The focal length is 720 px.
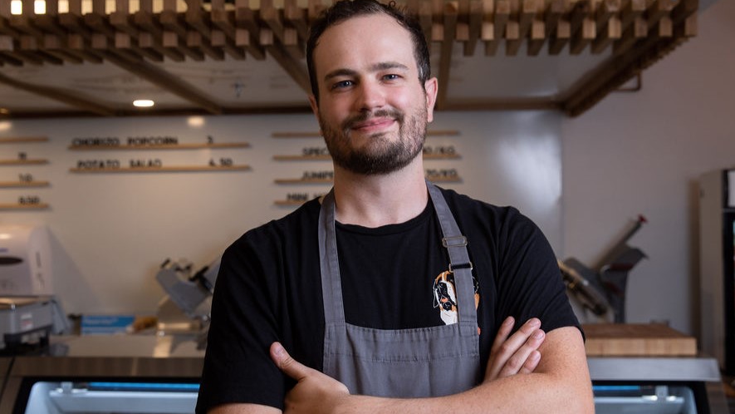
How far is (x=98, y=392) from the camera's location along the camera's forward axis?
2371 millimetres

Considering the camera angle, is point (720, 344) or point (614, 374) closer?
point (614, 374)

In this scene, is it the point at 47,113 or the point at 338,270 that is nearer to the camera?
the point at 338,270

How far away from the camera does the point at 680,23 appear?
2.66 m

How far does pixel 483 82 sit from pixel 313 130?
1.48 m

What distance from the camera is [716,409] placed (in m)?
2.15

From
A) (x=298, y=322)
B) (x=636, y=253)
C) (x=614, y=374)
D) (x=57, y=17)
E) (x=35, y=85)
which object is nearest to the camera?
(x=298, y=322)

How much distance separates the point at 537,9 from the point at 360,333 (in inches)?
68.5

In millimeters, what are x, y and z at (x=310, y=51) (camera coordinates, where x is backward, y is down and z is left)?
(-1356, -295, 109)

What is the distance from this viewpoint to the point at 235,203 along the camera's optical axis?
5.11 m

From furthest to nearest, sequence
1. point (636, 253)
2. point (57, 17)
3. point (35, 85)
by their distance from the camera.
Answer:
point (636, 253) → point (35, 85) → point (57, 17)

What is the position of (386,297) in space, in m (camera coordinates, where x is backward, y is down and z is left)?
(-1.27, 0.16, -0.03)

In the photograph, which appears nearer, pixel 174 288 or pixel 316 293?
pixel 316 293

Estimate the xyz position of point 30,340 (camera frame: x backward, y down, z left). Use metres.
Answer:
(-2.50, 0.47, 1.18)

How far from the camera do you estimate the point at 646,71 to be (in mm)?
4956

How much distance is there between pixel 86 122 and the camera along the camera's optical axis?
204 inches

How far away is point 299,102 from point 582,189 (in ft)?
6.80

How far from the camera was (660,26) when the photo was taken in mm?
2644

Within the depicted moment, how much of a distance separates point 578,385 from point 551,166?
12.9 ft

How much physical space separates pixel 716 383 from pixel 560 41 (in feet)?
4.53

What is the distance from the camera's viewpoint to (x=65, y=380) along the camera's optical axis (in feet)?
7.67

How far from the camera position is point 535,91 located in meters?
4.40

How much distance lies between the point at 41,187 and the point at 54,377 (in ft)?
10.7
